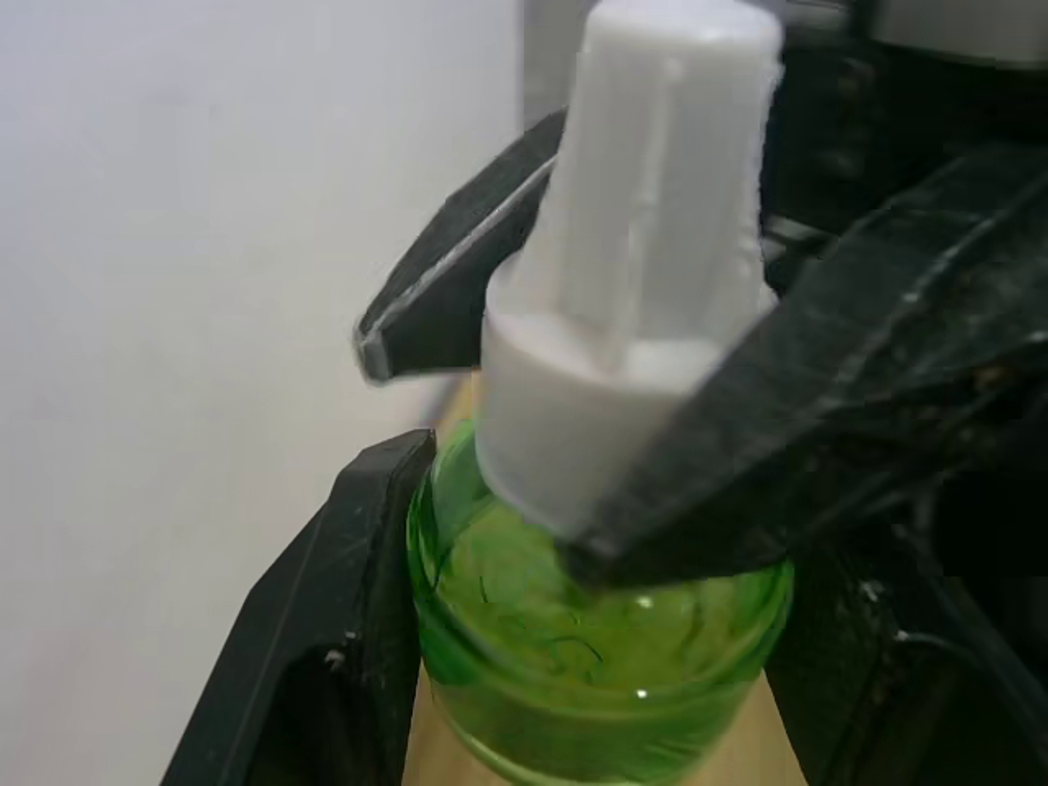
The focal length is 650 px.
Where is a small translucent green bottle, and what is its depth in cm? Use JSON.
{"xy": [590, 641], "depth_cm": 6.5}
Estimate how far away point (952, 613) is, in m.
0.06
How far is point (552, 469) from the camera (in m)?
0.06
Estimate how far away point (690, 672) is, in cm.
6.5
